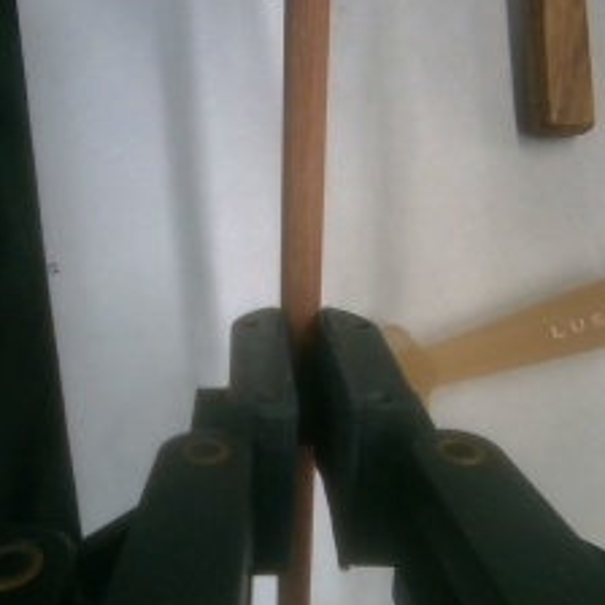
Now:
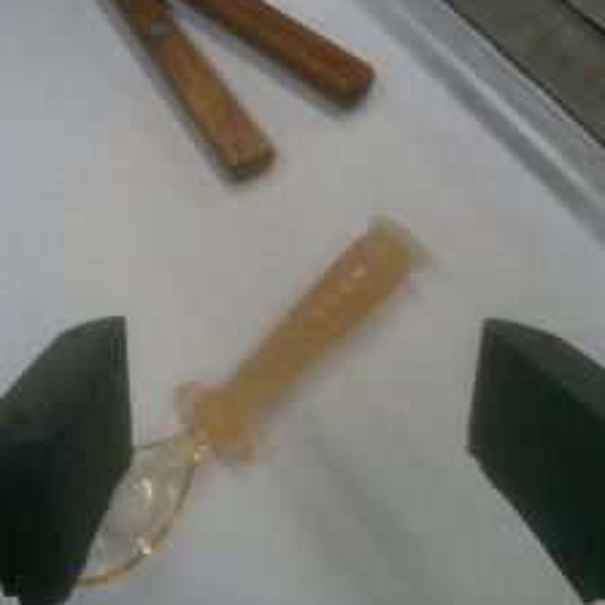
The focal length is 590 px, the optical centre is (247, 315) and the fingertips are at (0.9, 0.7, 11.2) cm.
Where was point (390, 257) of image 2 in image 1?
out of view
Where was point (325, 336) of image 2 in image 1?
[548, 352]
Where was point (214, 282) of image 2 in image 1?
[459, 229]
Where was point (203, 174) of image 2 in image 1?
[504, 102]
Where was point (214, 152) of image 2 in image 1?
[534, 91]
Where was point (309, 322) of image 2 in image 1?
[541, 333]
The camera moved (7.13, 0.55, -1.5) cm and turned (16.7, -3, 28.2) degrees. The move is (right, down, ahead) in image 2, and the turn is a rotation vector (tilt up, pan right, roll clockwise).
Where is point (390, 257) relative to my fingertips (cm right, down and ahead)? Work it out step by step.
In image 1: out of view, so can't triangulate
Depth by eye ≈ 16.3 cm
Right of the camera = (x − centre x) × depth ÷ focal length = (390 − 247) × 16.3 ÷ 590 = 4.0 cm
Down from the camera = (y − centre y) × depth ÷ focal length = (257 − 315) × 16.3 ÷ 590 = -1.6 cm
Offset = (right, down, depth) − fingertips = (4.0, -1.6, 16.3) − (0.9, 0.7, 11.2) = (3.1, -2.3, 5.1) cm
Is that point where the fingertips would close? no
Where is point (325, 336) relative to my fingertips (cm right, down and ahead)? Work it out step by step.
In image 1: (548, 352)
Lens distortion: small
Corrected for the turn = (548, 352) rotated by (-16.7, 3, -28.2) degrees = (618, 361)
Parallax in x = 618 − 325 = 293 px
Pixels from centre = 618 − 247 = 371 px
Depth = (focal length × move right − pixels from centre × move ahead) ÷ parallax = (590 × 7.13 − 371 × (-1.5)) ÷ 293 = (4206.7 − (-556.5)) ÷ 293 = 4763.2 ÷ 293 = 16.3 cm
Right of the camera = (x − centre x) × depth ÷ focal length = (325 − 247) × 16.3 ÷ 590 = 2.2 cm
Down from the camera = (y − centre y) × depth ÷ focal length = (336 − 315) × 16.3 ÷ 590 = 0.6 cm
Offset = (right, down, depth) − fingertips = (2.2, 0.6, 16.3) − (0.9, 0.7, 11.2) = (1.3, -0.1, 5.1) cm
Is that point where the fingertips would close? no
